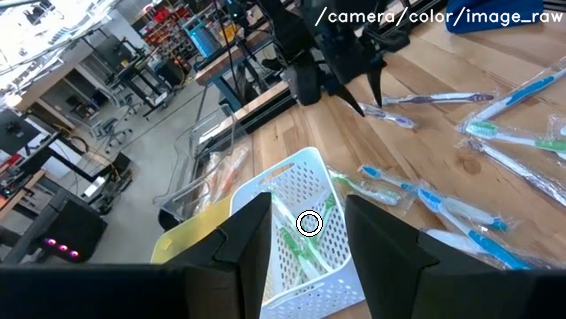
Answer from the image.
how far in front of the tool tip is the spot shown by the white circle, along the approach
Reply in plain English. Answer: 26.0 centimeters along the approach axis.
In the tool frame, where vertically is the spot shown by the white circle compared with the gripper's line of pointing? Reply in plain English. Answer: Jog 16.6 centimeters down.
